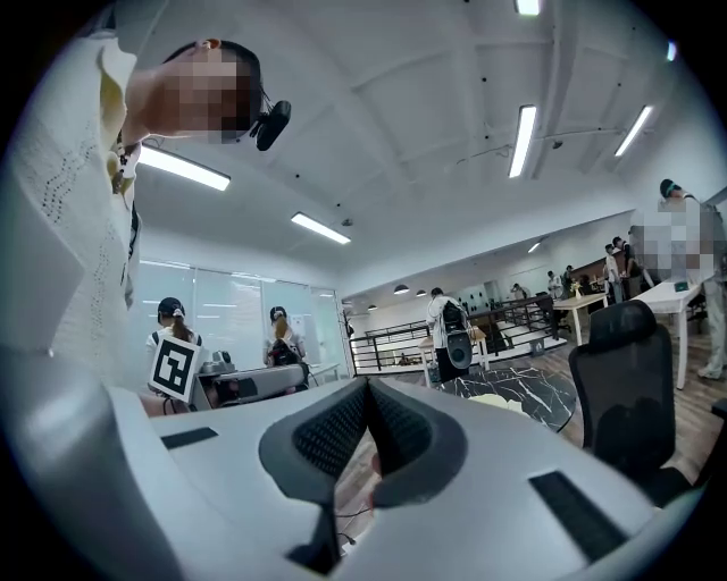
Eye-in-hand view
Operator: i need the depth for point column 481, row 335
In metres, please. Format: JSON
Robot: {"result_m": 2.25}
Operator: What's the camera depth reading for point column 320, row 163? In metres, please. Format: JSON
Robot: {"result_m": 2.46}
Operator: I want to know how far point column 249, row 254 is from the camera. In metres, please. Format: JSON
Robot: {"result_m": 3.10}
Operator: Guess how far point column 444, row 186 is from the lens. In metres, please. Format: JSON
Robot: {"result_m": 3.21}
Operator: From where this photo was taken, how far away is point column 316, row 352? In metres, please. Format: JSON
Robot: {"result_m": 3.70}
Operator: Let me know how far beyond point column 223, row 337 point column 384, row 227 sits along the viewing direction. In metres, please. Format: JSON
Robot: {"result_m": 2.00}
